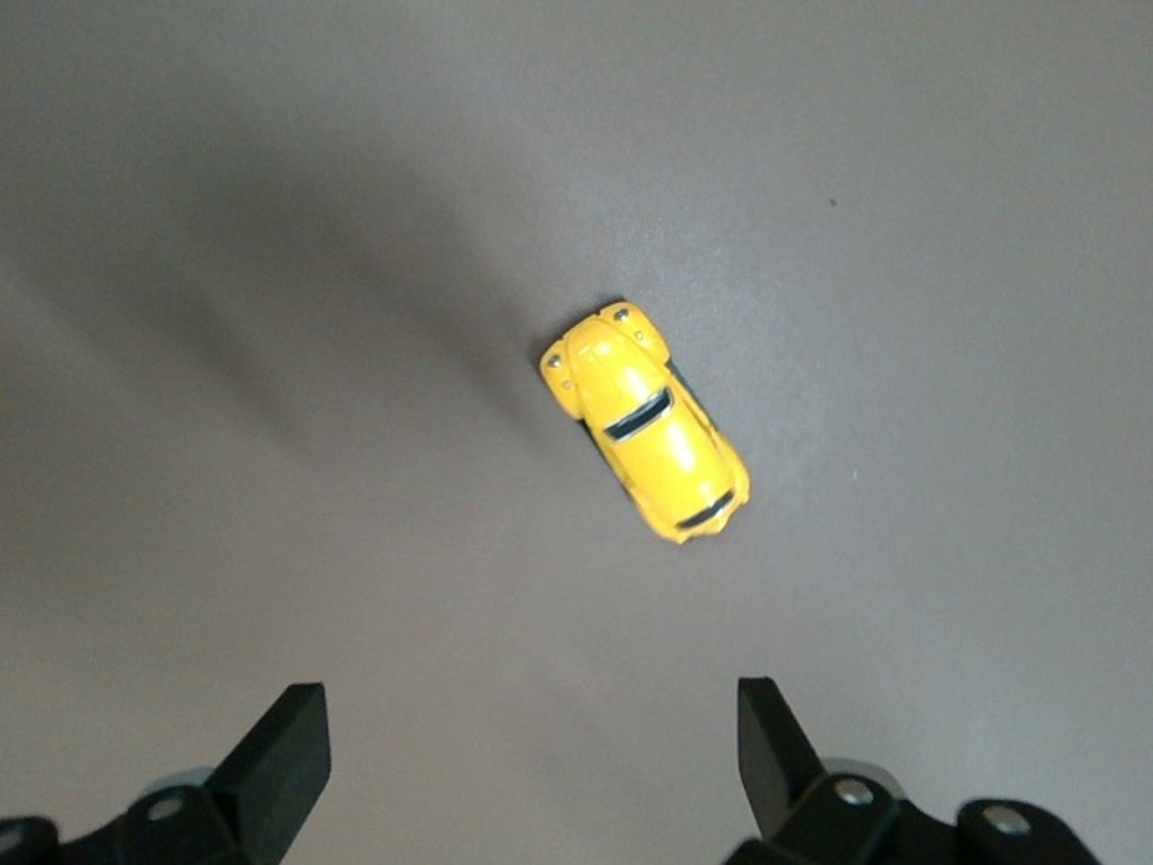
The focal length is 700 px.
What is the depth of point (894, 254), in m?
0.278
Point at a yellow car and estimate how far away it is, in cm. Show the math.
Pixel: (609, 373)
Opposite edges: (579, 322), (718, 531)
Apparent size = sqrt((718 - 579)**2 + (531 - 322)**2) = 251 px
Physical size ~ 9.5 cm
Distance from the camera = focal length * physical size / apparent size = 700 * 9.5 / 251 = 26.5 cm
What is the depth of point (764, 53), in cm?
25.3
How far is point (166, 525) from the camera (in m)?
0.287
